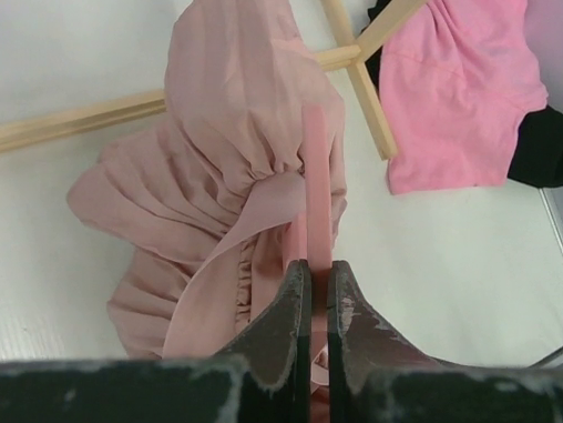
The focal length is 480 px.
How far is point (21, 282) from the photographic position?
1.525 ft

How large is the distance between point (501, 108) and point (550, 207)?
0.653ft

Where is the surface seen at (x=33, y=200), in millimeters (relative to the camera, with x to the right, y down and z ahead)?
(-235, -11, 480)

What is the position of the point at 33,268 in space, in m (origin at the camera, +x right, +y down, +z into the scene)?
(-0.230, 0.053, 0.470)

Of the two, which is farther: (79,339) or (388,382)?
(79,339)

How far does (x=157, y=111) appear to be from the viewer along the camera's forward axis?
0.529 meters

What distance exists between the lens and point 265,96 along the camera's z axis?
247mm

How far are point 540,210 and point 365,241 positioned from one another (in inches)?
11.85

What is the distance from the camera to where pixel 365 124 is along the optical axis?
60.7cm

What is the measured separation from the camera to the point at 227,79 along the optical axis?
0.848 feet

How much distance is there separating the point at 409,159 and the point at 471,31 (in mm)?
187

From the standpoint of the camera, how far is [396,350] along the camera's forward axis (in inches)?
3.09

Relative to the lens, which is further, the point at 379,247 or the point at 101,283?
the point at 379,247

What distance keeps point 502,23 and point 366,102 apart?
0.718 ft

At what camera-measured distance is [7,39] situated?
50.0cm

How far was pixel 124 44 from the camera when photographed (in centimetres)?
53.5

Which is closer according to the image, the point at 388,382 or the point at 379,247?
the point at 388,382

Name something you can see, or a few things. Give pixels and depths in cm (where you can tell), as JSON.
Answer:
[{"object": "hanger", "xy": [317, 181]}, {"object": "skirt", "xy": [217, 131], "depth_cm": 26.1}]
